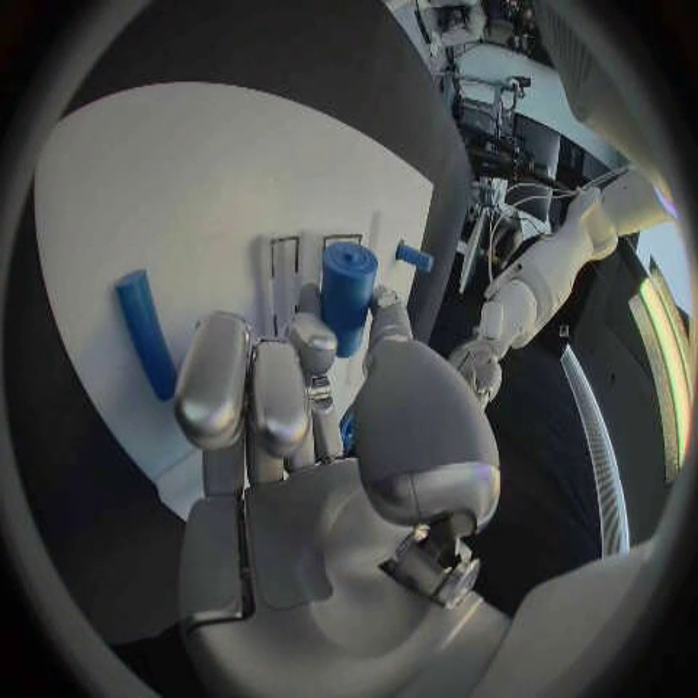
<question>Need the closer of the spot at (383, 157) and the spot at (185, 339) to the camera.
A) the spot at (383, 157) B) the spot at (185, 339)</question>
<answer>B</answer>
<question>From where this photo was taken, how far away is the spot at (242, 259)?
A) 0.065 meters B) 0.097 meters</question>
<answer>B</answer>
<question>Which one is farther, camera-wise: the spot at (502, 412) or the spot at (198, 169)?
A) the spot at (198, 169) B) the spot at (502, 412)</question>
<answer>B</answer>
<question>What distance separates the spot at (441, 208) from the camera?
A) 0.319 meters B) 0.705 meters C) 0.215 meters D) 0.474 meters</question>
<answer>A</answer>
